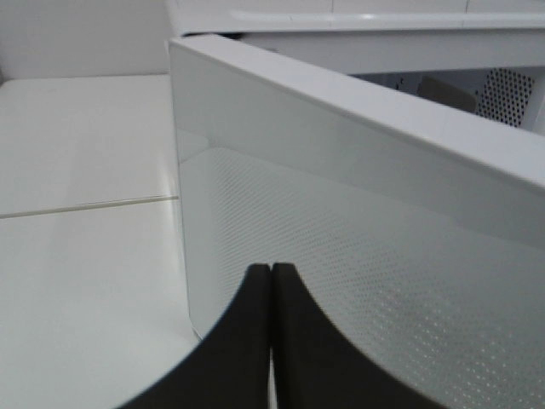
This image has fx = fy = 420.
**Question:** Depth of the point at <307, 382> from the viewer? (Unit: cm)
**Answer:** It's roughly 6.5 cm from the lens.

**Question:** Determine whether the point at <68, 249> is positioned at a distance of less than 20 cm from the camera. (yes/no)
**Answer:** no

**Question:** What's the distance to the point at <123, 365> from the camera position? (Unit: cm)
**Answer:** About 33.2 cm from the camera.

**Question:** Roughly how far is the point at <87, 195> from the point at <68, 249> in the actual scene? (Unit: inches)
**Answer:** I get 4.3 in.

